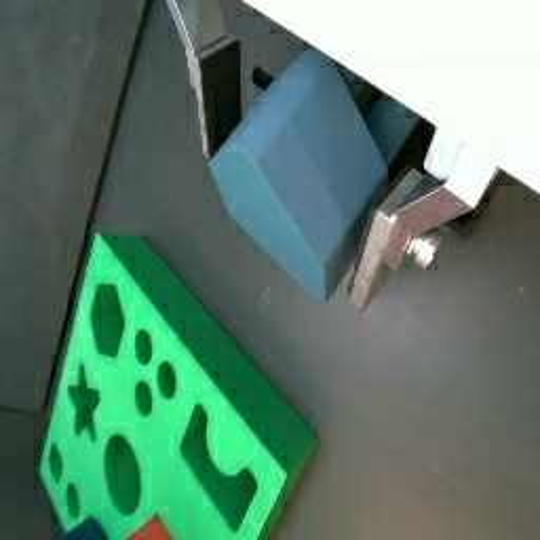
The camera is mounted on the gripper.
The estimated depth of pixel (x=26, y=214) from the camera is 365 mm.
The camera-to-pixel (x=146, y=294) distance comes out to 267 mm.
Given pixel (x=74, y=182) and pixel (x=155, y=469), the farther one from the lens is pixel (x=74, y=182).
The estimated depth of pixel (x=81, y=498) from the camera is 321 mm.
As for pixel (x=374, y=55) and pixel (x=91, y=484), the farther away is pixel (x=91, y=484).
